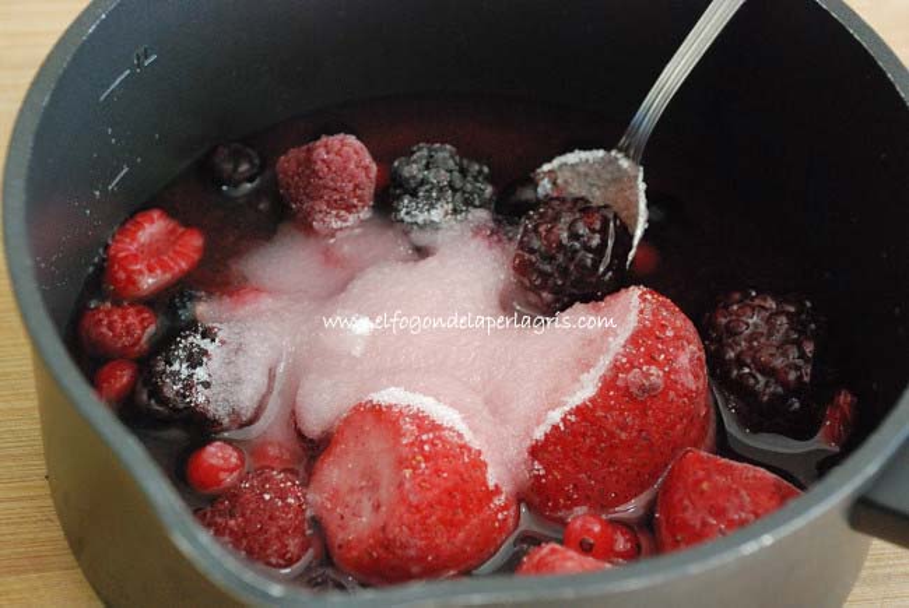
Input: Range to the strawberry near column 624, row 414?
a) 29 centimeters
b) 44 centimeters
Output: a)
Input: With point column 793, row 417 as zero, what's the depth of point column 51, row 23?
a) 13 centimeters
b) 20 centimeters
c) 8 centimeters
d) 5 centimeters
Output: d)
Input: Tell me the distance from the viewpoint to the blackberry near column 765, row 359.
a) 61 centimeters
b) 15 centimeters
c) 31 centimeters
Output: c)
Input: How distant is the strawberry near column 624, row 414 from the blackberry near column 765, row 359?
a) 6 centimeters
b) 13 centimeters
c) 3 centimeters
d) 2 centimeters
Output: c)
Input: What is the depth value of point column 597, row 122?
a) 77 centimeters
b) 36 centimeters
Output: b)
